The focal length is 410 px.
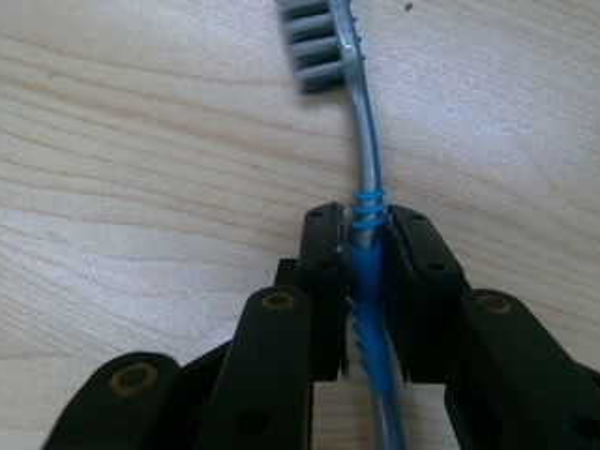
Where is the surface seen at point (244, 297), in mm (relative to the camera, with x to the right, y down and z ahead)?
(-15, 20, 113)

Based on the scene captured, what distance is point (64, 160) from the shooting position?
4.46 inches

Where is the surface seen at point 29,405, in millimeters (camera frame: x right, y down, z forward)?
(-76, 51, 119)

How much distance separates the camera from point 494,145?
0.106 meters

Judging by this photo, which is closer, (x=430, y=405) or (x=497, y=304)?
(x=497, y=304)

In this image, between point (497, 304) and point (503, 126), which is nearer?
point (497, 304)

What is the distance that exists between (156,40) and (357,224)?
7.3cm

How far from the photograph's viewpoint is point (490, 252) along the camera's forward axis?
108 mm

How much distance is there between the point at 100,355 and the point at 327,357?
0.071m

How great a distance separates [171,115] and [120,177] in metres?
0.022

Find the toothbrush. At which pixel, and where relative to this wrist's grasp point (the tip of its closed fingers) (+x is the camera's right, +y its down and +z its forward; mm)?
(359,141), offset (-1, -30, -6)

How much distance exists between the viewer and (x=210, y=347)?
114 millimetres

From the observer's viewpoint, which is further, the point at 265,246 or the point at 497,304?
the point at 265,246

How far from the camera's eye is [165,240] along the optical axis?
0.372 ft

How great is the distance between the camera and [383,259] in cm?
9.1

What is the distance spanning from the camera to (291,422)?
0.049 m

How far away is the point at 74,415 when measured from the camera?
0.178ft

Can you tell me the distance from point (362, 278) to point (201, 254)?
0.152ft
